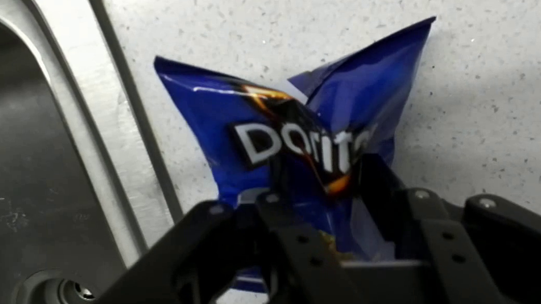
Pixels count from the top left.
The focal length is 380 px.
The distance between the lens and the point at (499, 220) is 11.5 cm.
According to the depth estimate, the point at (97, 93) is 21.1 cm from the camera.
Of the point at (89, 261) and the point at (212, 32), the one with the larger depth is the point at (89, 261).
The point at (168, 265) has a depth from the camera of 9.7 cm.
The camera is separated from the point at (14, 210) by 38.3 cm.
